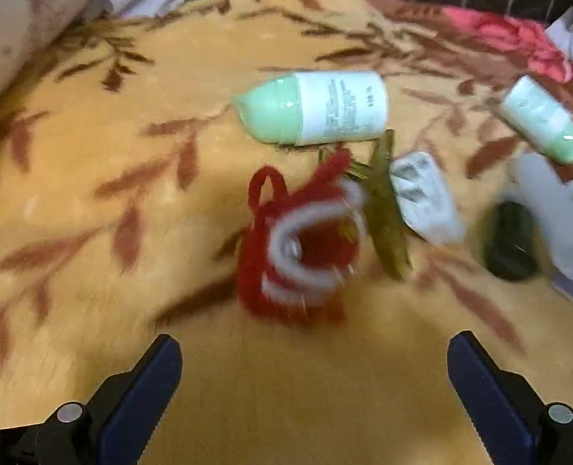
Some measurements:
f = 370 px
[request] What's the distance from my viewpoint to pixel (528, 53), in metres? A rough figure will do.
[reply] About 0.43 metres.
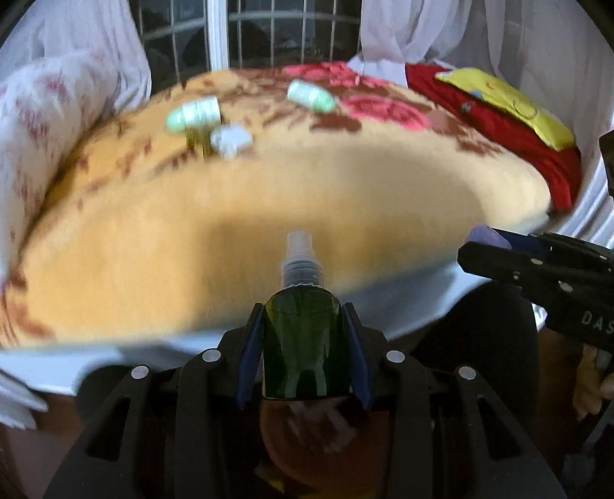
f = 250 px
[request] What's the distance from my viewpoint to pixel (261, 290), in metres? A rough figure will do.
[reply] About 0.17 metres.
